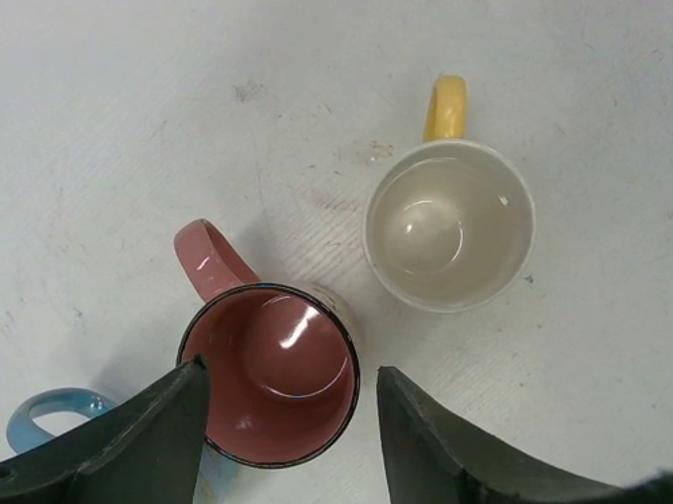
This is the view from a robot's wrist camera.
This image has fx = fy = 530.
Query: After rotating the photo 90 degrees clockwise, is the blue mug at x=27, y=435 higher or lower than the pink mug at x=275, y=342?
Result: Higher.
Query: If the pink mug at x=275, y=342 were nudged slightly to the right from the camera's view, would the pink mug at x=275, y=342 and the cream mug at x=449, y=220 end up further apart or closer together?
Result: Closer together.
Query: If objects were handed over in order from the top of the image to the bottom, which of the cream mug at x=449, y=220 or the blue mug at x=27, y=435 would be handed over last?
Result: The blue mug.
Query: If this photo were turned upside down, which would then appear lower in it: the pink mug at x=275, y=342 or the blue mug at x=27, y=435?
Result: The pink mug.
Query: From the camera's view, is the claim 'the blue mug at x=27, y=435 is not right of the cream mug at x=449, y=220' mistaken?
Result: No.
